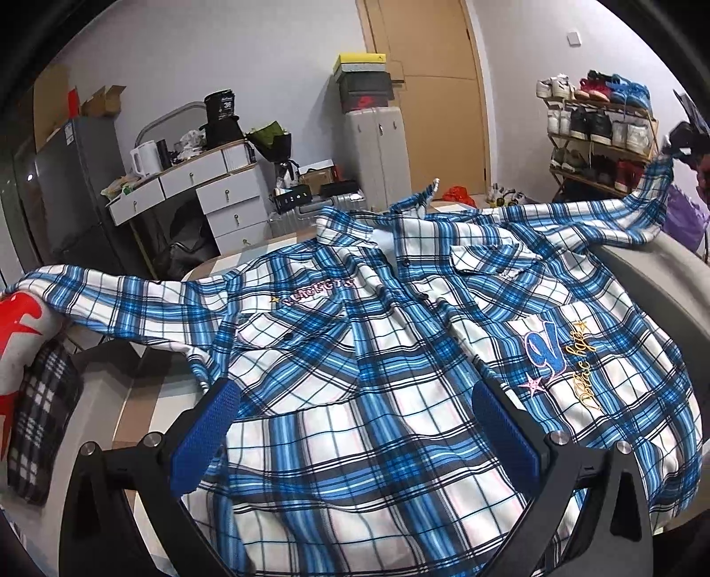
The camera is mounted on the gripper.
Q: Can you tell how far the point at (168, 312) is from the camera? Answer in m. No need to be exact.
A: about 0.3 meters
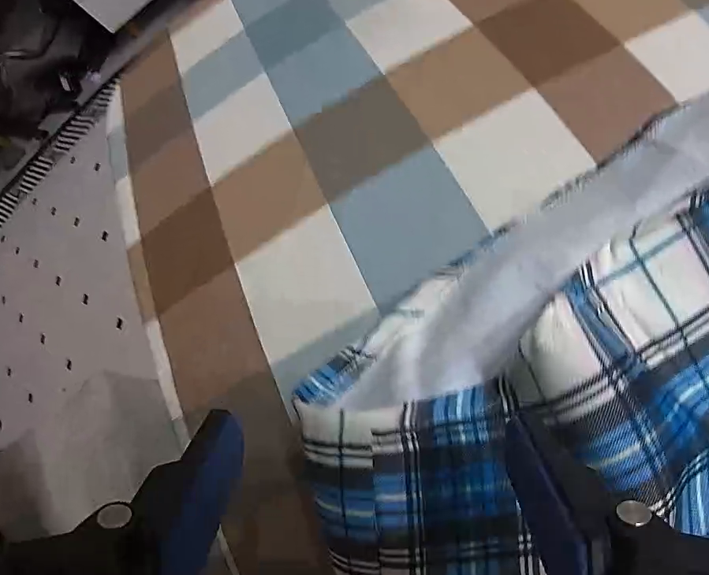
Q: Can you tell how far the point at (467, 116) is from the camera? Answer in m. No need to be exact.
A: about 0.2 meters
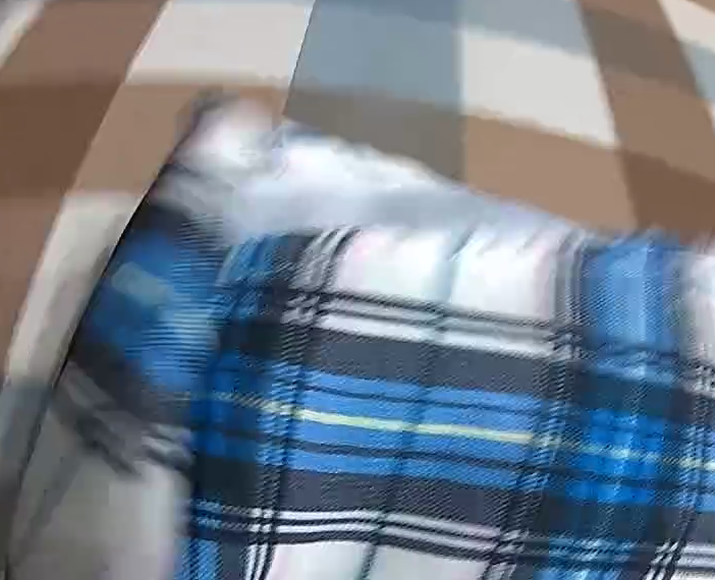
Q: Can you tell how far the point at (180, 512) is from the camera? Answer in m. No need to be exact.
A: about 0.1 meters
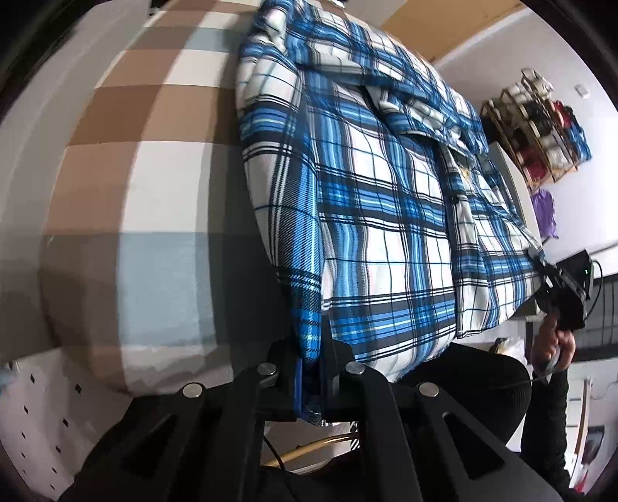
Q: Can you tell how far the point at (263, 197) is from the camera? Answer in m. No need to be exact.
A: about 0.1 meters
